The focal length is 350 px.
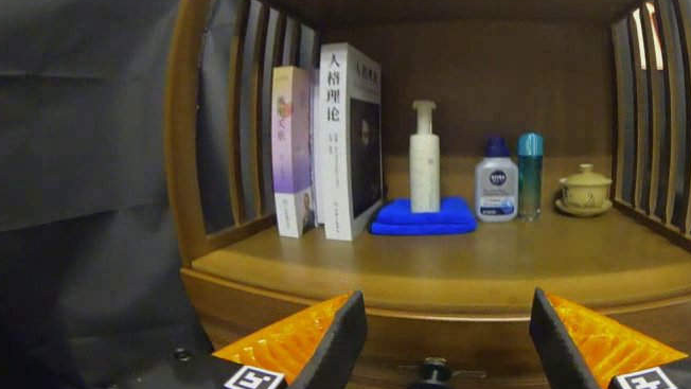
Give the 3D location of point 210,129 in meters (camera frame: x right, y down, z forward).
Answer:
(-0.394, -0.190, 0.920)

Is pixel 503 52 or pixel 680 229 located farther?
pixel 503 52

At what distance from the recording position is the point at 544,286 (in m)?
0.249

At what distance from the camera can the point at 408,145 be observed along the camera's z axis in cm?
57.0

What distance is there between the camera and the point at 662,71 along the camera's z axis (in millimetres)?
251

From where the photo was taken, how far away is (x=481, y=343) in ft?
0.780

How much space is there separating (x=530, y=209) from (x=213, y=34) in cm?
100.7

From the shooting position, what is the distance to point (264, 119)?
46.0 centimetres

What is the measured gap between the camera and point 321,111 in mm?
402

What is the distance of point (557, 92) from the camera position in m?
0.462

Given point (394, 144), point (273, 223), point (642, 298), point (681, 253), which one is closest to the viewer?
point (642, 298)

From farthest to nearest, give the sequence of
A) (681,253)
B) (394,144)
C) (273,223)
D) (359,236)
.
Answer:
(394,144) → (273,223) → (359,236) → (681,253)

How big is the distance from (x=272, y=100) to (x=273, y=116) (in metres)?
0.023

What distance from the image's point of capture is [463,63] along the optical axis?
512 mm

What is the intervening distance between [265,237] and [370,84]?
11.04 inches

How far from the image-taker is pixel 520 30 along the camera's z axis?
463 millimetres

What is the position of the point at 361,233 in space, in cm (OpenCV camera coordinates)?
(1.9, 5.8, 44.7)

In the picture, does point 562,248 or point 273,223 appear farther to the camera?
point 273,223

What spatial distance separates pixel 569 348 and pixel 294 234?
0.384 m

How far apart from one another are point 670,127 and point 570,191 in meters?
0.186

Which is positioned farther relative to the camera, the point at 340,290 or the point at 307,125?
the point at 307,125

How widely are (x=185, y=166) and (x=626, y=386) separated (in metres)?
0.386

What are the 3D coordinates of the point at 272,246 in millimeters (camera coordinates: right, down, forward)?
(-90, 71, 412)
